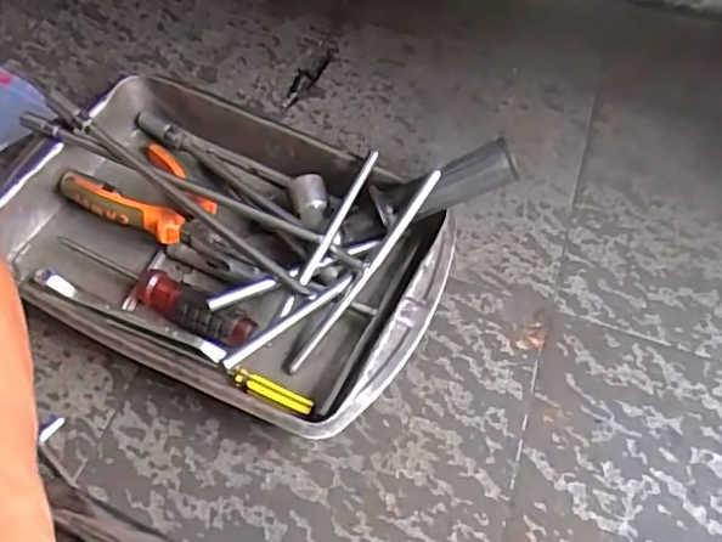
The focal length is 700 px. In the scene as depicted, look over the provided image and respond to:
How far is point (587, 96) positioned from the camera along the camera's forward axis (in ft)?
2.430

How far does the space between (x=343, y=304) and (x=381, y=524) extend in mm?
168

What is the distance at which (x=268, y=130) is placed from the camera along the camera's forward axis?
63.3 centimetres

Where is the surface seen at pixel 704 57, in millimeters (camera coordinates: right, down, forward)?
(391, -243, 795)

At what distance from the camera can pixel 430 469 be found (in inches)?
20.39

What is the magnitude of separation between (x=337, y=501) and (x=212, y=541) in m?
0.090

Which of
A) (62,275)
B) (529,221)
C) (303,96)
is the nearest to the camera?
(62,275)

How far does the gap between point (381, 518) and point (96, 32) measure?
22.95 inches

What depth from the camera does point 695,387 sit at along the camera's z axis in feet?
1.846

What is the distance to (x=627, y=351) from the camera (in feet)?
1.895

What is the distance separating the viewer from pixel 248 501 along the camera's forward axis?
1.628ft

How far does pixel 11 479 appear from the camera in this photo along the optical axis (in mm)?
221

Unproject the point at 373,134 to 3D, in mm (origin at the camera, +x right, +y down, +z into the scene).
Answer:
(13, -136, 695)

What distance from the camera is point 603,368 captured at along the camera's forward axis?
56.8cm

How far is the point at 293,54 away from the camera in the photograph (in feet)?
2.443

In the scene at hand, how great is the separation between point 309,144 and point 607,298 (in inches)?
11.58

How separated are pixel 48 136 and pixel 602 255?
503 mm

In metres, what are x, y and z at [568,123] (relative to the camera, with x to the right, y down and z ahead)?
(0.214, -0.152, 0.719)

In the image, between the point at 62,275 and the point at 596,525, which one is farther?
the point at 62,275

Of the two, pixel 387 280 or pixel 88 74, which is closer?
pixel 387 280

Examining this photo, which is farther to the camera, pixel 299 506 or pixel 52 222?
pixel 52 222

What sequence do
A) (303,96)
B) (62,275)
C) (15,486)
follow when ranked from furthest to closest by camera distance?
(303,96) → (62,275) → (15,486)

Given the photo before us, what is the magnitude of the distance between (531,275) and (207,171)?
0.305m
